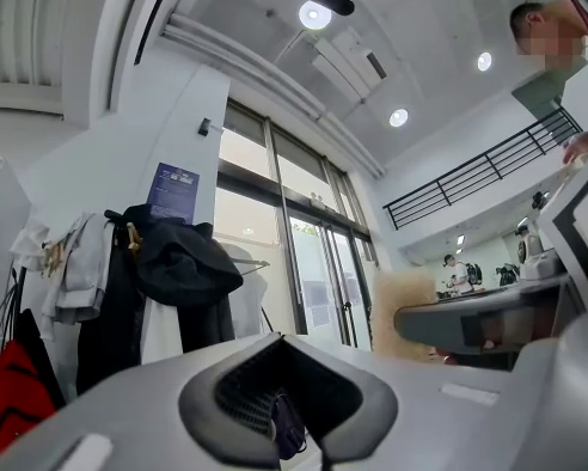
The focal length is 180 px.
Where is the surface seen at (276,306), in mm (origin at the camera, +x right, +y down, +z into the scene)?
(-163, 695, 1662)

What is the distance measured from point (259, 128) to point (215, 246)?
307.6 cm

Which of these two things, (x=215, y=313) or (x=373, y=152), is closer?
(x=215, y=313)

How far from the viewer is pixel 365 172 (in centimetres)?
543.3

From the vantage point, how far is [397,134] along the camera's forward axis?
4769mm

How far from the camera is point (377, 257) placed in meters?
3.945

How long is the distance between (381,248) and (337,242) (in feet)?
5.170

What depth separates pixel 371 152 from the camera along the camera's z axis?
5.253 metres

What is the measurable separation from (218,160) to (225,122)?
1.494 m

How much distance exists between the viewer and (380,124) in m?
4.491

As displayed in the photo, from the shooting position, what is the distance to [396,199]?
5.058 m

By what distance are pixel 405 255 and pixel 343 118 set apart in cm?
417.7

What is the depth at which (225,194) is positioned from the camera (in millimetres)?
1855

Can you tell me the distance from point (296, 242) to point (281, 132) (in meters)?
2.537

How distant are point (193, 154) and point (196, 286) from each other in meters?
1.218

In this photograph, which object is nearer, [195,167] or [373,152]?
[195,167]

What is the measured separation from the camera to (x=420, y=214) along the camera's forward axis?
14.813 ft

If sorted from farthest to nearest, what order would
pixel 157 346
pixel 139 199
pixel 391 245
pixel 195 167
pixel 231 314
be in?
1. pixel 391 245
2. pixel 195 167
3. pixel 139 199
4. pixel 231 314
5. pixel 157 346

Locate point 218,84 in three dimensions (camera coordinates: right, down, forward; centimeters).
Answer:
(-103.2, -220.6, 202.5)

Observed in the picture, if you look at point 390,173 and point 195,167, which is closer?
point 195,167

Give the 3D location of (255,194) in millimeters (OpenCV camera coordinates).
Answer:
(-469, -509, 2132)

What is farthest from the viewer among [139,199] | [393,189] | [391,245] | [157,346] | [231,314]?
[393,189]

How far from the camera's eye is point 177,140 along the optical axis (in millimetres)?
1204
